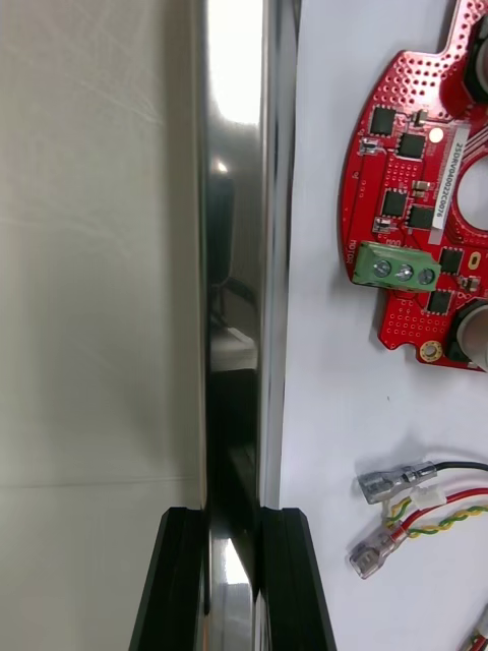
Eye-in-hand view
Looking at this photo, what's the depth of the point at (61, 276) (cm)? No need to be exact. 10 cm
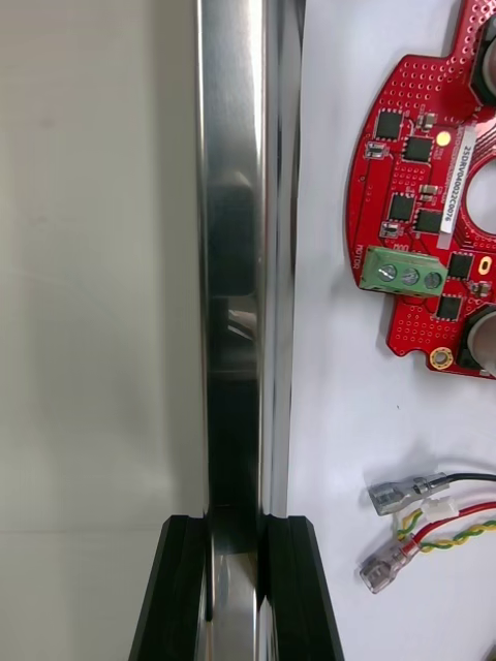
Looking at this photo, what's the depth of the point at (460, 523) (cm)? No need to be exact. 21 cm
